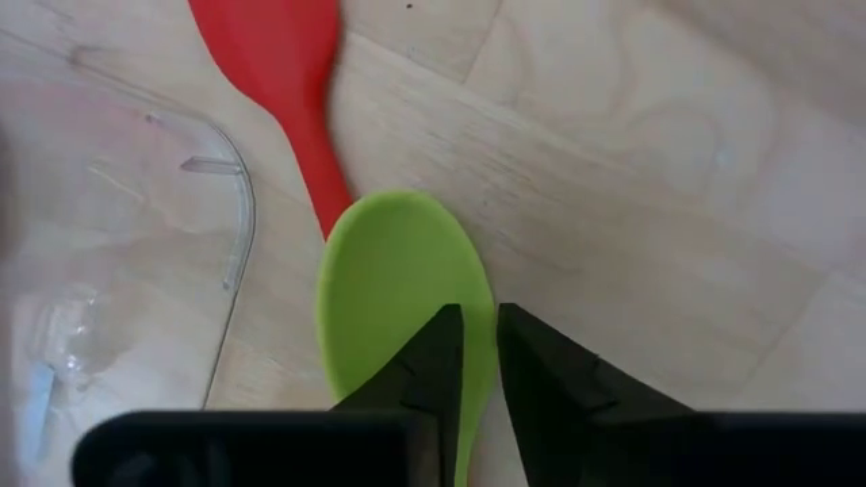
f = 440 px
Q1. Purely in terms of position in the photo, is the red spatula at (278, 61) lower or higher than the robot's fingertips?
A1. Higher

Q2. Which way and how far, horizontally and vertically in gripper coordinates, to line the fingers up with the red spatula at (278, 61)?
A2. Left: 5.5 centimeters and up: 6.1 centimeters

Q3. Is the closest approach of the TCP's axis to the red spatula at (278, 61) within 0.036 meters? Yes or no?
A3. No

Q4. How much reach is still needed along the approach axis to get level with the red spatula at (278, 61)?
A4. Around 3.8 centimeters

